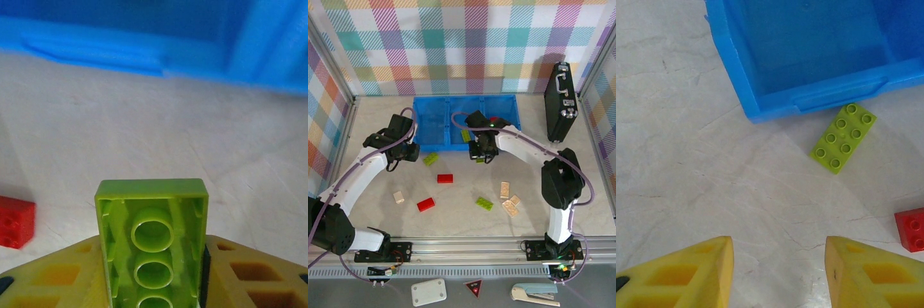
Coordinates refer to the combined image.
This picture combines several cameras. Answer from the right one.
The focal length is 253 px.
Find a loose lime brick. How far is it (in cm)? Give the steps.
Position in the image: (843, 138)
Endpoints: (823, 165), (863, 108)
Apparent span = sqrt((863 - 823)**2 + (165 - 108)**2) = 70 px
Physical span ~ 6.4 cm
Depth = focal length * physical span / apparent span = 253 * 6.4 / 70 = 23.1 cm
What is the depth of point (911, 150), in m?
0.238
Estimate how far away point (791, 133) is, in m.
0.250
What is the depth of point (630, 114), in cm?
26.8
